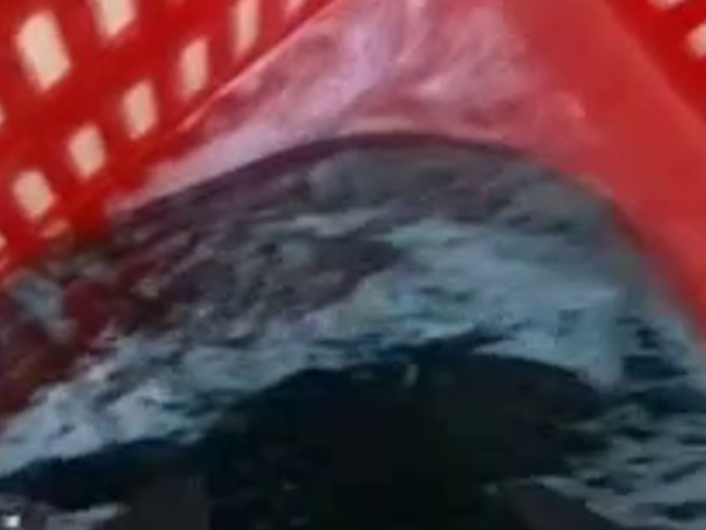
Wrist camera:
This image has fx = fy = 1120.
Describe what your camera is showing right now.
You are looking closely at the inside of what seems to be a red plastic basket with rows of holes. A glossy, crinkled surface in mottled grey, pale blue and black fills the lower part. The picture is blurry, so it's hard to tell what that surface belongs to.
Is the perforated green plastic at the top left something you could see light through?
The perforated plastic is red, not green, and light shows through its holes.
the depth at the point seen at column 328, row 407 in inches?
Somewhere near 4.9 inches.
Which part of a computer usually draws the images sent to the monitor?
The graphics card, or GPU
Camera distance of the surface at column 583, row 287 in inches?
The surface at column 583, row 287 sits about 5.2 inches away.
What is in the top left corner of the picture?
Red plastic with holes, likely a basket's side
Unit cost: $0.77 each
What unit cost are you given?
$0.77 each
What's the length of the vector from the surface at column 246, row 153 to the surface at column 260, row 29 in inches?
approx 0.6 inches
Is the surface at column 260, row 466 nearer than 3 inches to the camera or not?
No.
